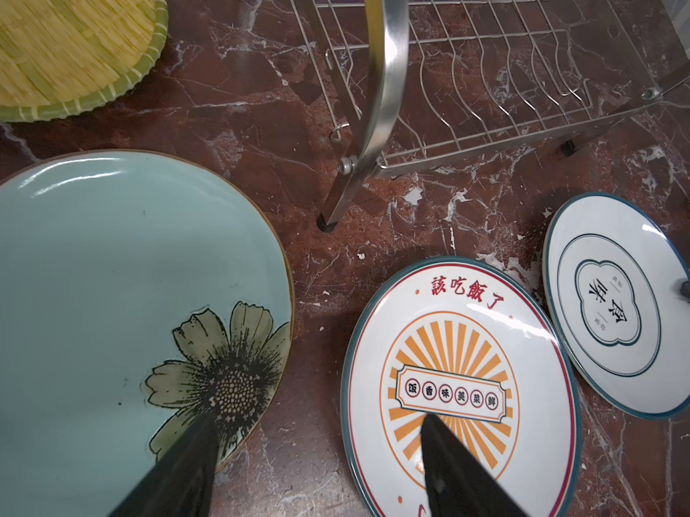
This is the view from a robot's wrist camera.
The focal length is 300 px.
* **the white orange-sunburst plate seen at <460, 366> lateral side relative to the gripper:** Right.
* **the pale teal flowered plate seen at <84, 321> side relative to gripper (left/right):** Left.
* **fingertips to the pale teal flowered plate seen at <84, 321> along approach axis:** 85 millimetres.
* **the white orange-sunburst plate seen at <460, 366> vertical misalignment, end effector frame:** Down: 89 millimetres.
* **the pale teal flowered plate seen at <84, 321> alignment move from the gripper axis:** Left: 141 millimetres; down: 21 millimetres.
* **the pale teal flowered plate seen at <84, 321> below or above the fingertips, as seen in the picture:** Above.
